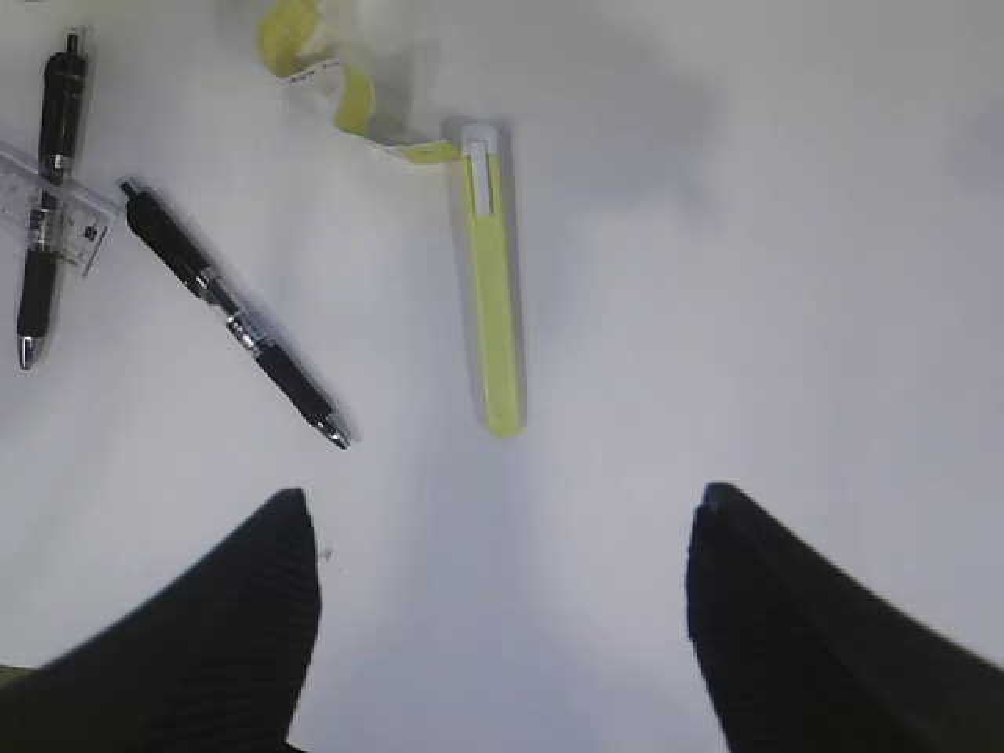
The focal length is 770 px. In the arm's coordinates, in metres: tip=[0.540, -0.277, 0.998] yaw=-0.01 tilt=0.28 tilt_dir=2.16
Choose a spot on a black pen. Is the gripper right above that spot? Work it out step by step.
Black pen: pixel (148, 220)
Spot straight below the gripper: (565, 310)
Gap right in the image ≈ -0.177 m
Gap up in the image ≈ 0.035 m
Image right, in the arm's axes = (cos(yaw), sin(yaw)) = (cos(-0.01), sin(-0.01)) = (1.000, -0.010)
Image up, in the arm's axes = (-sin(yaw), cos(yaw)) = (0.010, 1.000)
Move = gap right * image right + gap up * image up = -0.177 * (1.000, -0.010) + 0.035 * (0.010, 1.000) = (-0.177, 0.037) m
Goal = tip + move = (0.540, -0.277) + (-0.177, 0.037) = (0.363, -0.240) m
Distance to move = sqrt((-0.177)^2 + 0.037^2) = 0.181 m
Lined up (within 0.02 m)? 0.181 >= 0.02, so no
